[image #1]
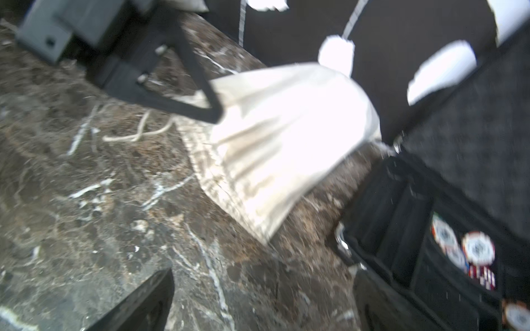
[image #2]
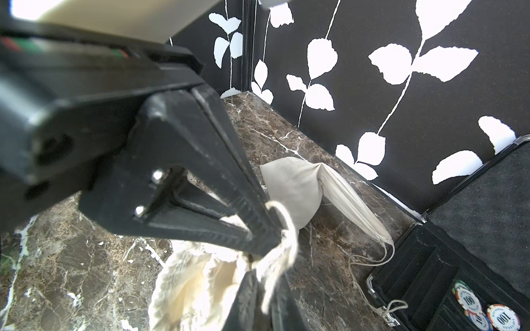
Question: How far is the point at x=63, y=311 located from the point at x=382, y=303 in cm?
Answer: The point at x=382, y=303 lies at a distance from the point at x=63, y=311 of about 49.2 cm.

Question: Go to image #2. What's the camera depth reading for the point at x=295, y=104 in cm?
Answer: Looking through the camera, the point at x=295, y=104 is about 65.7 cm away.

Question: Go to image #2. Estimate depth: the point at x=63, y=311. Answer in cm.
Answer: The z-distance from the camera to the point at x=63, y=311 is 26.7 cm.

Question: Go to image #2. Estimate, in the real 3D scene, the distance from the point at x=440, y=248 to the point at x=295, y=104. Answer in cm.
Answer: The vector from the point at x=440, y=248 to the point at x=295, y=104 has a length of 51.4 cm.

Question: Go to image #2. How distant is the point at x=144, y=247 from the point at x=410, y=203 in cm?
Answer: The real-world distance between the point at x=410, y=203 and the point at x=144, y=247 is approximately 62.1 cm.

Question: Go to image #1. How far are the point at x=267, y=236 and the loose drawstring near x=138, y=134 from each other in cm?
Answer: The actual distance between the point at x=267, y=236 and the loose drawstring near x=138, y=134 is close to 21.8 cm.

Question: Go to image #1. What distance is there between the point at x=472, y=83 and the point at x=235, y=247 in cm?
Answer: The distance separating the point at x=472, y=83 and the point at x=235, y=247 is roughly 36.3 cm.

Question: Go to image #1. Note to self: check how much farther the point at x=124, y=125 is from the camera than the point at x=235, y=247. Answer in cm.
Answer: Behind the point at x=235, y=247, at a greater camera distance, sits the point at x=124, y=125, by 4.9 cm.

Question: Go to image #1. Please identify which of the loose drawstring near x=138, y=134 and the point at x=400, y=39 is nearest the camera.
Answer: Weighing the loose drawstring near x=138, y=134 against the point at x=400, y=39 for camera distance, the nearer is the loose drawstring near x=138, y=134.

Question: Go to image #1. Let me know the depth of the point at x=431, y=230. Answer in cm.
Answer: The point at x=431, y=230 sits 27.8 cm from the camera.

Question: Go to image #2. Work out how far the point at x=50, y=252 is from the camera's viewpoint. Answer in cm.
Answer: The point at x=50, y=252 has a depth from the camera of 31.3 cm.

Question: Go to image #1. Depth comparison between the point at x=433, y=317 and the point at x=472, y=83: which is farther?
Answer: As for the point at x=433, y=317 and the point at x=472, y=83, the farther away is the point at x=472, y=83.

